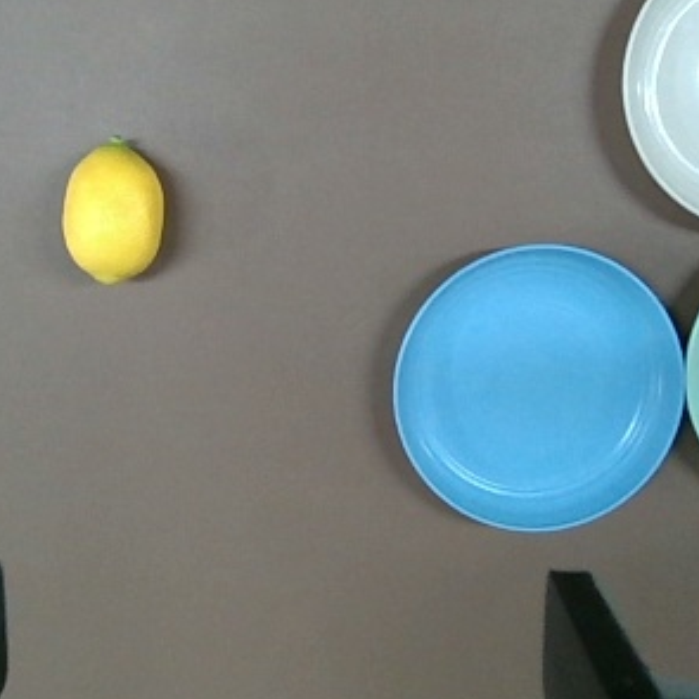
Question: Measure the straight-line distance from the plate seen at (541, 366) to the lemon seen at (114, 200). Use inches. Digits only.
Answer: 12.0

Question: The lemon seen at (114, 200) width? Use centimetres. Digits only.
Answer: 5.9

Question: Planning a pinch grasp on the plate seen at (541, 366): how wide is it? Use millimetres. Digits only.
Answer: 195

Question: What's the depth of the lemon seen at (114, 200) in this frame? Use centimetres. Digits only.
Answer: 56.5

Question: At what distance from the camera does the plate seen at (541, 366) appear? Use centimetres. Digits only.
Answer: 63.3

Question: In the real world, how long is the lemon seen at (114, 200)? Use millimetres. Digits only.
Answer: 92

